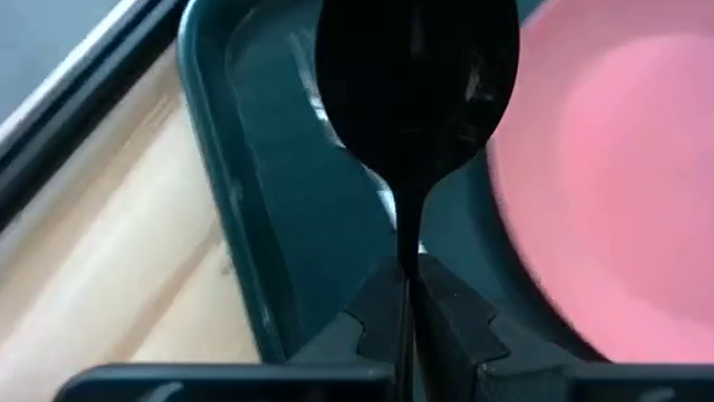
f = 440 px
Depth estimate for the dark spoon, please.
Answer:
8.8 centimetres
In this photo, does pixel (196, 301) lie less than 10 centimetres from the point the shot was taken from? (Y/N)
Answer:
N
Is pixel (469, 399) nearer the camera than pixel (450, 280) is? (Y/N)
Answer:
Y
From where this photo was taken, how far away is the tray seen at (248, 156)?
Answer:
23.2 centimetres
